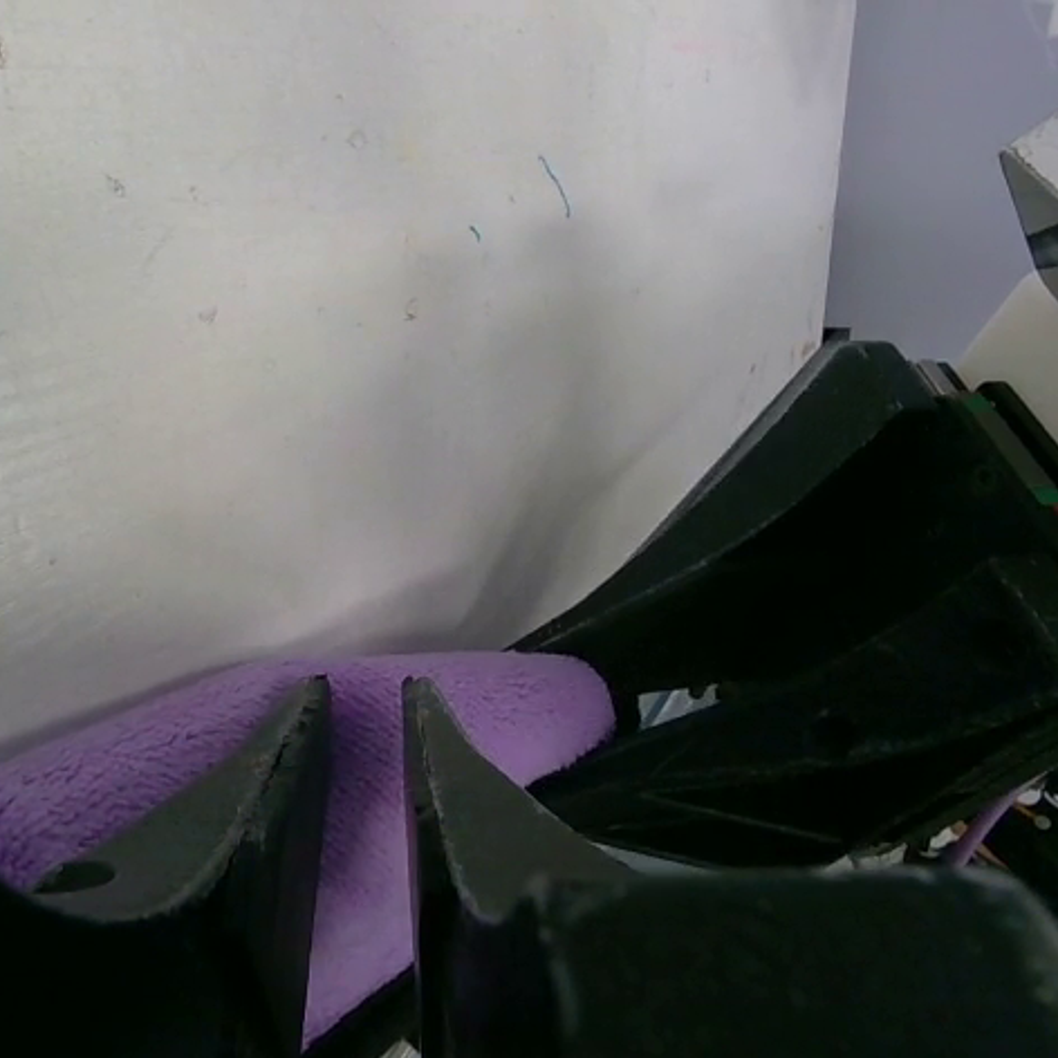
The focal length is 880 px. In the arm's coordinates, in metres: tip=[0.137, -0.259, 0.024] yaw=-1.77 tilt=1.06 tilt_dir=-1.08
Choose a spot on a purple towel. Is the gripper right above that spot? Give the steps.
Purple towel: pixel (23, 817)
Going straight down, the gripper lands at: (266, 659)
Gap right in the image ≈ -0.057 m
Gap up in the image ≈ 0.001 m
Image right, in the arm's axes = (cos(yaw), sin(yaw)) = (cos(-1.77), sin(-1.77)) = (-0.198, -0.980)
Image up, in the arm's axes = (-sin(yaw), cos(yaw)) = (0.980, -0.198)
Move = gap right · image right + gap up · image up = -0.057 · (-0.198, -0.980) + 0.001 · (0.980, -0.198) = (0.012, 0.056) m
Goal = tip + move = (0.137, -0.259) + (0.012, 0.056) = (0.149, -0.203) m
Length of the move = √(0.012² + 0.056²) = 0.057 m
Lined up (within 0.02 m)? 0.057 ≥ 0.02, so no
